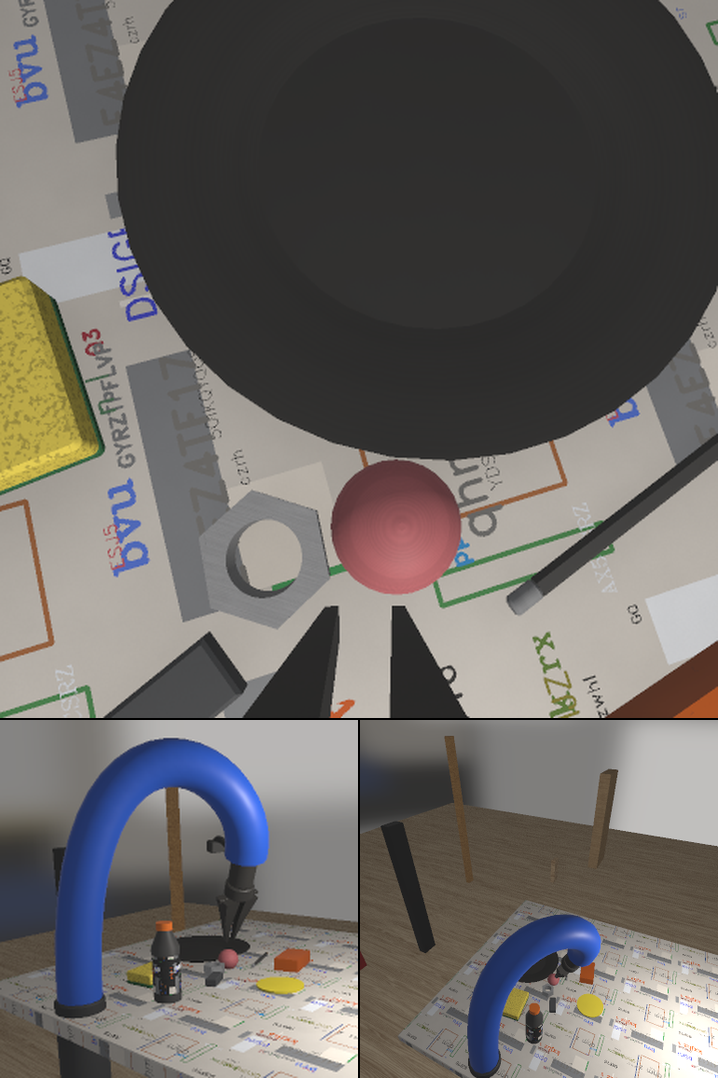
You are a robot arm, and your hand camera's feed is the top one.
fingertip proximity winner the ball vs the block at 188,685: The ball
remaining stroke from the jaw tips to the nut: 0.043 meters
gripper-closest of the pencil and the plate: The pencil
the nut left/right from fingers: Left 0.046 meters
